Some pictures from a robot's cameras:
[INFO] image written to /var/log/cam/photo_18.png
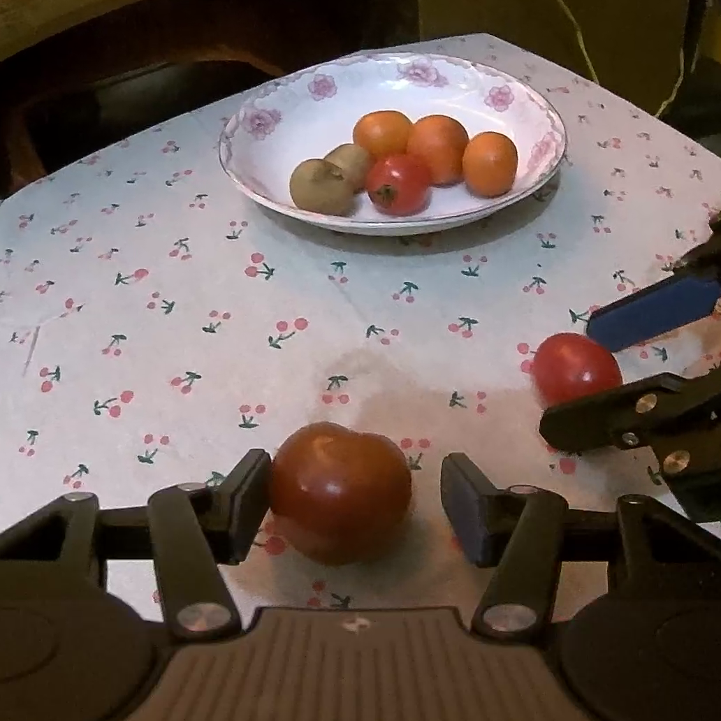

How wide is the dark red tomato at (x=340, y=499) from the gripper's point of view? around 3.5 centimeters
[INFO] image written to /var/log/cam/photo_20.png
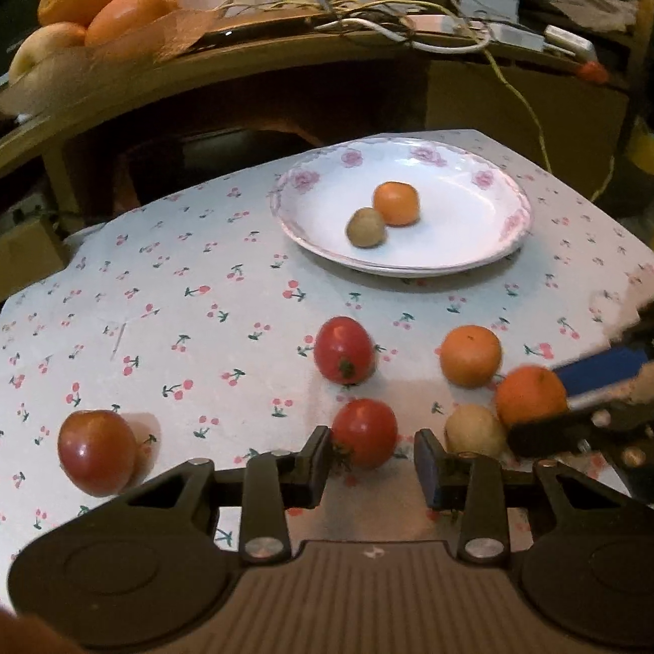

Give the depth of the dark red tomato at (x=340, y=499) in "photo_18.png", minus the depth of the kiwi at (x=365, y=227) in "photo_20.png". -8.7 centimeters
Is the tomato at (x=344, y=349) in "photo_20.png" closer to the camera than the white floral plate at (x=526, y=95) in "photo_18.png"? yes
